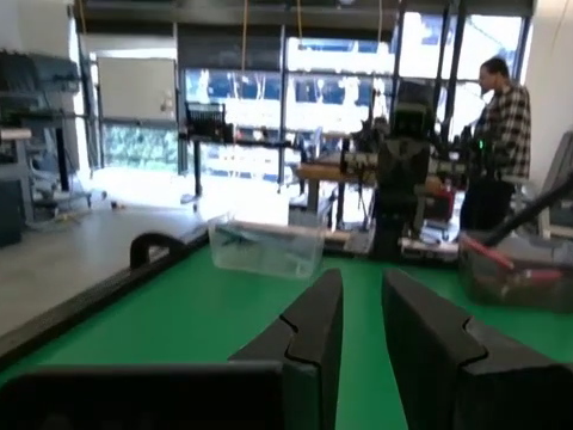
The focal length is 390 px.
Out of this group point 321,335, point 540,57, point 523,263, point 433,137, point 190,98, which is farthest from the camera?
point 190,98

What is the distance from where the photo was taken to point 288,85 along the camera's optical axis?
171.52 inches

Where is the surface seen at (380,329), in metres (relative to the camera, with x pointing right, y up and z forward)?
(0.125, -0.151, 0.499)

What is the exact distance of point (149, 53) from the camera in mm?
4663

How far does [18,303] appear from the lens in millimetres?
2369

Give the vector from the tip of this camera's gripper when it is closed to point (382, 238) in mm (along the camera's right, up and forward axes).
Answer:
(168, -25, 636)

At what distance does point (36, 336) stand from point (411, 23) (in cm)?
447.7

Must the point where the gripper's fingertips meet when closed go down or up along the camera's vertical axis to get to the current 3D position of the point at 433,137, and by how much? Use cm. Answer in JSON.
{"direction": "up", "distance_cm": 13.6}

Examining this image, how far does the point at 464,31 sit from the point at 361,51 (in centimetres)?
110.5

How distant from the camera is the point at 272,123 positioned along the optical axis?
4458 millimetres

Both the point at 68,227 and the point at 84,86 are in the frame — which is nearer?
the point at 68,227

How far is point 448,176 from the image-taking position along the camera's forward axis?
21.55 inches

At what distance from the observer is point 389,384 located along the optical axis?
39.1cm

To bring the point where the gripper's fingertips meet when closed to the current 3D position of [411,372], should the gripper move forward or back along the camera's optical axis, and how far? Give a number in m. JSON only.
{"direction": "back", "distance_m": 0.030}

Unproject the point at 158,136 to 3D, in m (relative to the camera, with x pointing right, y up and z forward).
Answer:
(-1.478, 0.911, 4.680)

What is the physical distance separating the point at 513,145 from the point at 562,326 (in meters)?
2.549

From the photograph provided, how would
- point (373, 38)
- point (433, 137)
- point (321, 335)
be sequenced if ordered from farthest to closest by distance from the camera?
1. point (373, 38)
2. point (433, 137)
3. point (321, 335)

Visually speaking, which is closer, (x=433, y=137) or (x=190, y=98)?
(x=433, y=137)

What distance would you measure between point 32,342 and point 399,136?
528 mm

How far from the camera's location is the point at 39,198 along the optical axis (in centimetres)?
405.0

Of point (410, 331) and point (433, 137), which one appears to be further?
point (433, 137)

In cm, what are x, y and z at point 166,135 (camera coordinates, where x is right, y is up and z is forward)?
(-137.5, 92.1, 465.4)

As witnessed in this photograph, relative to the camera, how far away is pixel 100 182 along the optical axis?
15.919ft

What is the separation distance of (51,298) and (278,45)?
10.889ft

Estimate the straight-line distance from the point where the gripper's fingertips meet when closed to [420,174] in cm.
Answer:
46.0

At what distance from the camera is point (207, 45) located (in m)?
4.511

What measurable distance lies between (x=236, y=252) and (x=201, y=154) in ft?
13.217
